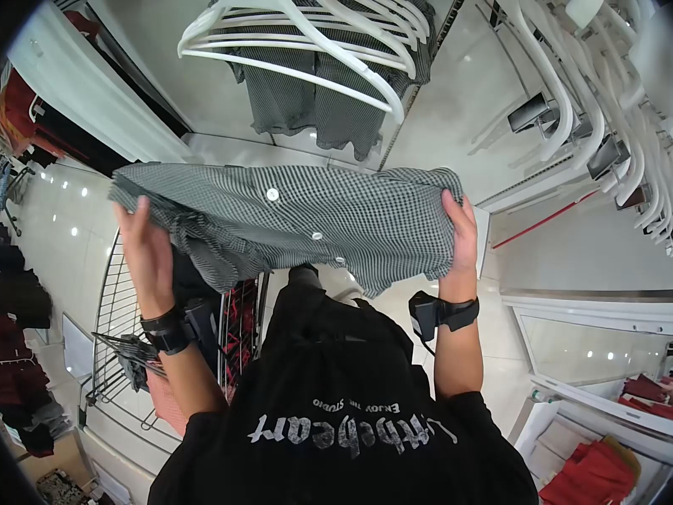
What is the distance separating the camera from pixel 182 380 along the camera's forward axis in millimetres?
265

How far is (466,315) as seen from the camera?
0.305m

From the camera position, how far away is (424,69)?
0.387m

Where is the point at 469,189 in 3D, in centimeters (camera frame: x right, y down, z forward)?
(68.5, -32.9, 118.2)

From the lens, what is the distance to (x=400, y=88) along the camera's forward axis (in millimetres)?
456

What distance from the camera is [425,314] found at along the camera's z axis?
31.9 centimetres

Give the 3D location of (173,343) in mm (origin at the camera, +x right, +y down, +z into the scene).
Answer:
(-208, 115, 265)

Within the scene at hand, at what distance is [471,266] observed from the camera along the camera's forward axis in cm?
28.1

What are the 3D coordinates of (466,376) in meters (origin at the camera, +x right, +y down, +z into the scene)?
(0.186, 0.180, 0.309)

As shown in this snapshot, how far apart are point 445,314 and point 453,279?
2.13 inches

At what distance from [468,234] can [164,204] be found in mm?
386

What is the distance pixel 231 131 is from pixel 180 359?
1239mm

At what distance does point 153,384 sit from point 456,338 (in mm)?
695

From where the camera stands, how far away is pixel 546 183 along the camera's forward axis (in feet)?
2.584

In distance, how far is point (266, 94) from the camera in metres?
0.559

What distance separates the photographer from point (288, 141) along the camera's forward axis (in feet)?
4.015
